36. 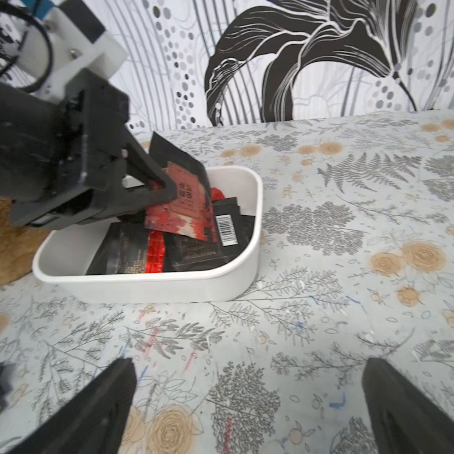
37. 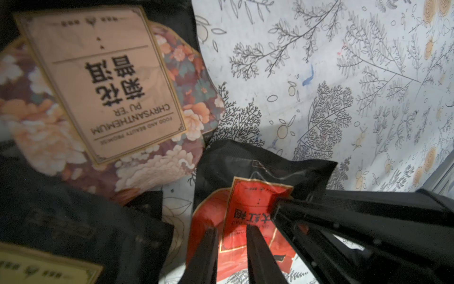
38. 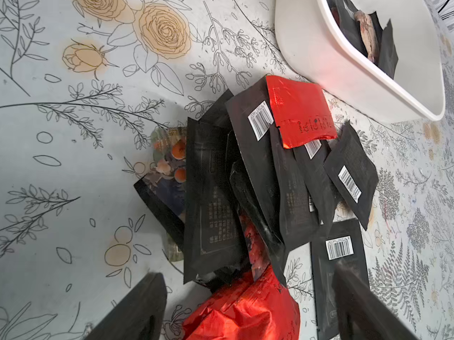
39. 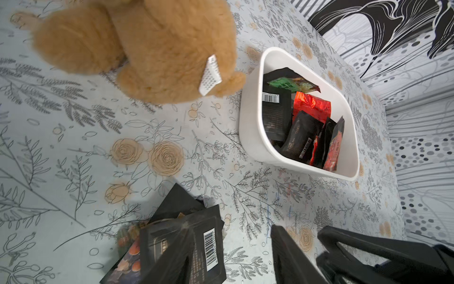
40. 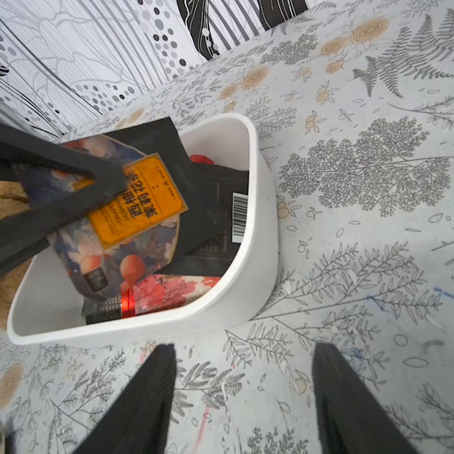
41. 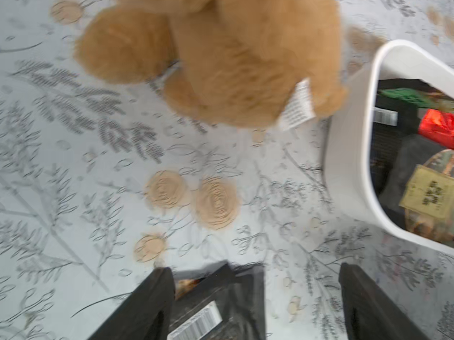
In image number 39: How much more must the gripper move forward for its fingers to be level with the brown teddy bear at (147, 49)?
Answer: 8.0cm
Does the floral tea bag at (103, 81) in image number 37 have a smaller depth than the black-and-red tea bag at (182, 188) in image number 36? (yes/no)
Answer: yes
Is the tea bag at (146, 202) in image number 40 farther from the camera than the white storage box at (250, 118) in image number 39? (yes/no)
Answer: no
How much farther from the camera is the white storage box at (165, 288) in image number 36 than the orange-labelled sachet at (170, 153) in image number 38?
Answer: 10.6cm
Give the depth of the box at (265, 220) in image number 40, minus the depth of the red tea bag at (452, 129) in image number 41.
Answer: -6.3cm
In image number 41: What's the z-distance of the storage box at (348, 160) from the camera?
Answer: 19.6cm
